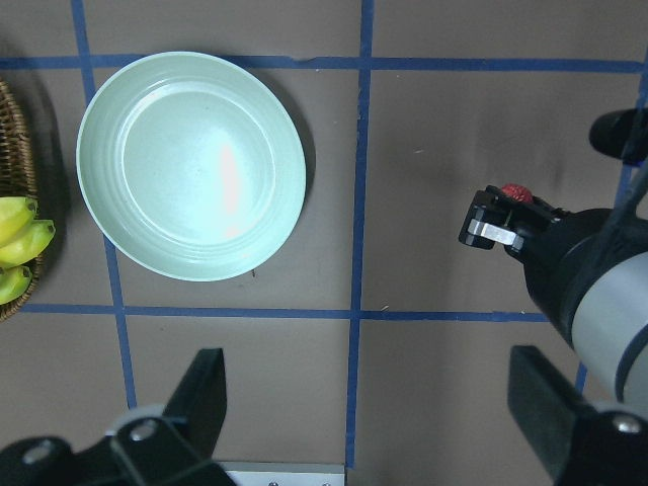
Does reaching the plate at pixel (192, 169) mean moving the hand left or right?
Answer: Should be left.
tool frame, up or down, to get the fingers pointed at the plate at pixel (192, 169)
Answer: The gripper should go up.
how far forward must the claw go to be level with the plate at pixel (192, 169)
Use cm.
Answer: About 27.5 centimeters, forward only.
